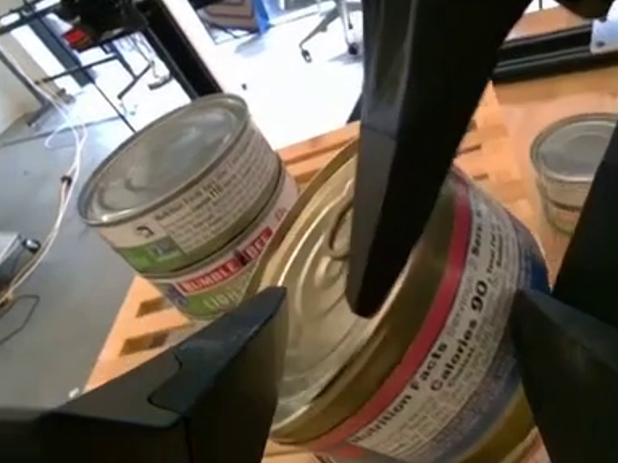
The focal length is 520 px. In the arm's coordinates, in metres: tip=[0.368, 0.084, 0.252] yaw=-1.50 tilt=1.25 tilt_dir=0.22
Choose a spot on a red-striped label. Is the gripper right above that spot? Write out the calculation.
Red-striped label: pixel (447, 328)
Going straight down, the gripper lands at: (403, 312)
Offset right in the image ≈ 0.009 m
Offset up in the image ≈ -0.009 m
Image right, in the arm's axes = (cos(yaw), sin(yaw)) = (cos(-1.50), sin(-1.50)) = (0.071, -0.997)
Image up, in the arm's axes = (-sin(yaw), cos(yaw)) = (0.997, 0.071)
Move = offset right × image right + offset up × image up = 0.009 × (0.071, -0.997) + (-0.009) × (0.997, 0.071) = (-0.008, -0.010) m
New position = tip + move = (0.368, 0.084) + (-0.008, -0.010) = (0.360, 0.074) m
Length of the move = √((-0.008)² + (-0.010)²) = 0.013 m
Lined up (within 0.02 m)? 0.013 < 0.02, so yes
